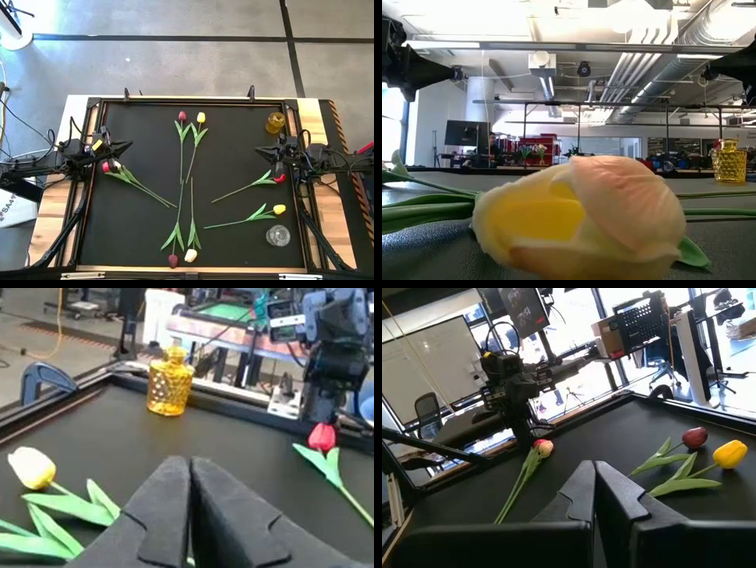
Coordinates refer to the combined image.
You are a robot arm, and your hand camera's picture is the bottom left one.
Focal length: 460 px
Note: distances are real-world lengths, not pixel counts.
Next, the distance between the point at <369, 438> and the point at <17, 455>.

Around 52.9 centimetres

How far does the point at <219, 528> sit from the point at <24, 321>?

Around 570.4 centimetres

How much farther off is the point at <17, 455> than the point at <219, 528>?

Around 36.1 centimetres

How far apart are the point at <160, 389> and the point at <304, 547> in real space, point to point?

Around 63.9 centimetres

